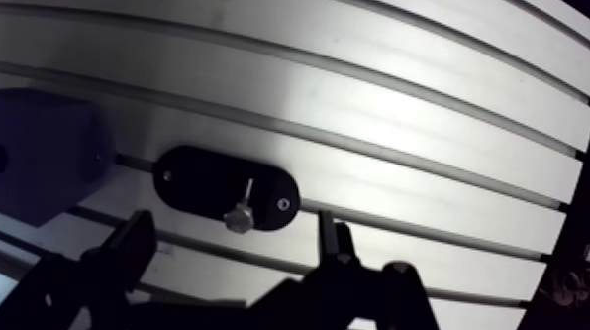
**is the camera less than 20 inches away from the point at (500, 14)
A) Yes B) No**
A

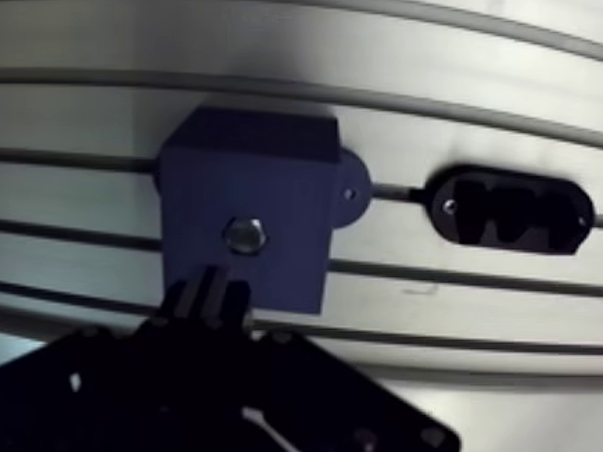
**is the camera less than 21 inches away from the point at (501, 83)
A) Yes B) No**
A

